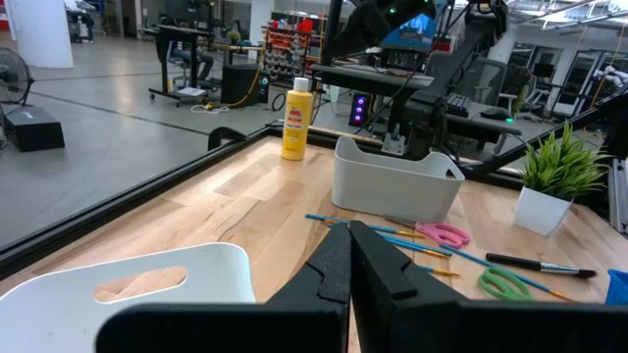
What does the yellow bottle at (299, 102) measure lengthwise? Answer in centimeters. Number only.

16.1

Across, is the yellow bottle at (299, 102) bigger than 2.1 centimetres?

Yes.

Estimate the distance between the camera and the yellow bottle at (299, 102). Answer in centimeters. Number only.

61.4

